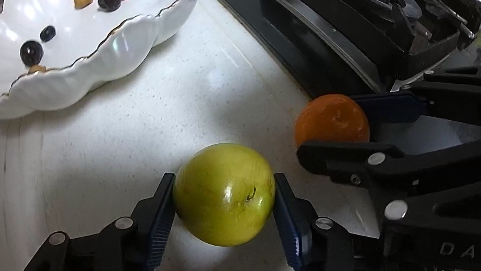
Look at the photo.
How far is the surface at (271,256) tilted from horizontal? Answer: Roughly 0°
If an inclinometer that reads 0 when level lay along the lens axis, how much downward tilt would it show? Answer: Roughly 60°
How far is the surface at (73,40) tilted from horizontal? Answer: Roughly 3°
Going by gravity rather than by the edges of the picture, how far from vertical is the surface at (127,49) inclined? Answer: Roughly 26°
